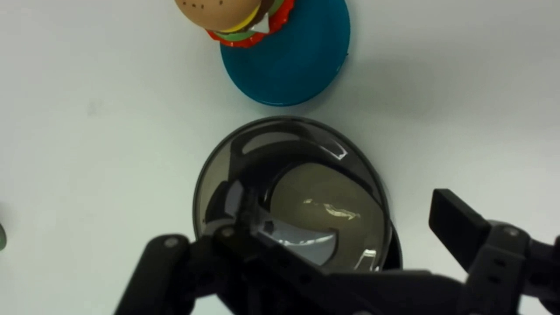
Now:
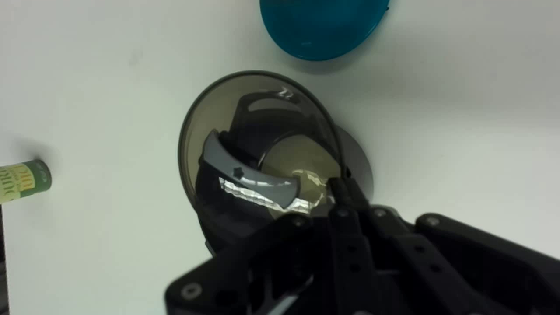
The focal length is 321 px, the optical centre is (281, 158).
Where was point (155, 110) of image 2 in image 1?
[118, 160]
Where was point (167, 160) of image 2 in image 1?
[135, 211]
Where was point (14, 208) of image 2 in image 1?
out of view
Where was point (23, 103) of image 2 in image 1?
out of view
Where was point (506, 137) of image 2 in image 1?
[471, 172]
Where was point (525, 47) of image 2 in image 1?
[478, 87]
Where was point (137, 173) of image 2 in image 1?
[102, 227]
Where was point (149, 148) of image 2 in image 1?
[114, 199]
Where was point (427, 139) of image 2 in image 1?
[397, 177]
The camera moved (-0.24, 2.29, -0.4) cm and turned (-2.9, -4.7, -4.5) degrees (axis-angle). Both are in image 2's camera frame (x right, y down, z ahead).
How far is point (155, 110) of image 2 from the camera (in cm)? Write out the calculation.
Match in image 1: (118, 160)
Lens distortion: small
Without the rotation = (118, 160) rotated by (2.9, 4.7, 4.5) degrees = (151, 133)
Disparity in y = 133 - 110 = 23 px
Pixels from centre = 133 - 158 = -25 px
Depth = (focal length * move down - pixels from centre * move ahead) / disparity = (321 * 2.29 - (-25) * (-0.4)) / 23 = (735.09 - 10) / 23 = 725.09 / 23 = 31.5 cm
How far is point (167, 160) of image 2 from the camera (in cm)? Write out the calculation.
Match in image 1: (135, 211)
Lens distortion: small
Without the rotation = (135, 211) rotated by (2.9, 4.7, 4.5) degrees = (164, 183)
Disparity in y = 183 - 160 = 23 px
Pixels from centre = 183 - 158 = 25 px
Depth = (focal length * move down - pixels from centre * move ahead) / disparity = (321 * 2.29 - 25 * (-0.4)) / 23 = (735.09 - (-10)) / 23 = 745.09 / 23 = 32.4 cm
